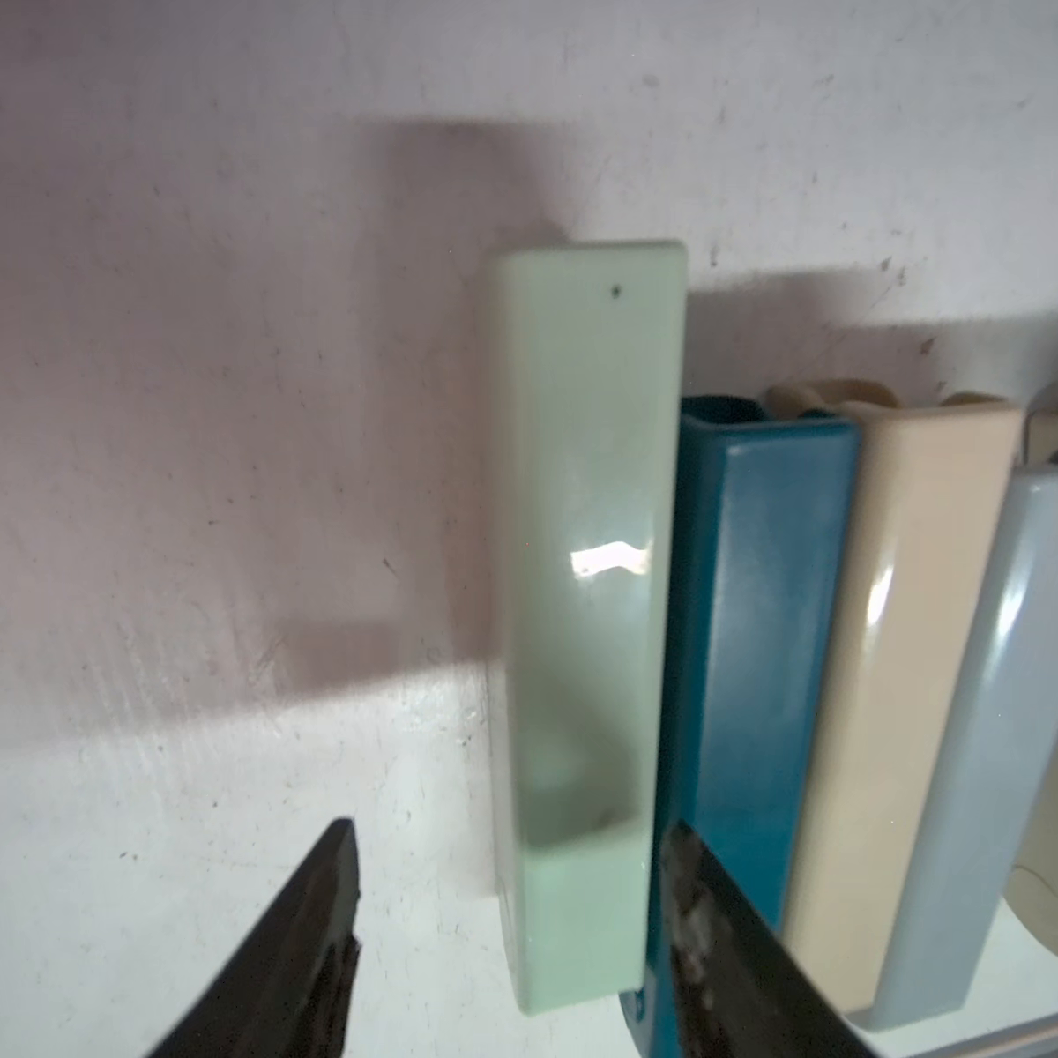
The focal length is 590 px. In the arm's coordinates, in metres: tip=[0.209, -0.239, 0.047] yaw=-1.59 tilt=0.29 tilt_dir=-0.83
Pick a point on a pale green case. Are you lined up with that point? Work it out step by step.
Pale green case: at (578, 596)
Where the gripper would land: (465, 718)
Offset right in the image ≈ 0.013 m
Offset up in the image ≈ 0.040 m
Image right, in the arm's axes = (cos(yaw), sin(yaw)) = (cos(-1.59), sin(-1.59)) = (-0.019, -1.000)
Image up, in the arm's axes = (-sin(yaw), cos(yaw)) = (1.000, -0.019)
Move = offset right · image right + offset up · image up = 0.013 · (-0.019, -1.000) + 0.040 · (1.000, -0.019) = (0.040, -0.014) m
Goal = tip + move = (0.209, -0.239) + (0.040, -0.014) = (0.249, -0.253) m
Length of the move = √(0.040² + (-0.014)²) = 0.042 m
Lined up (within 0.02 m)? 0.042 ≥ 0.02, so no
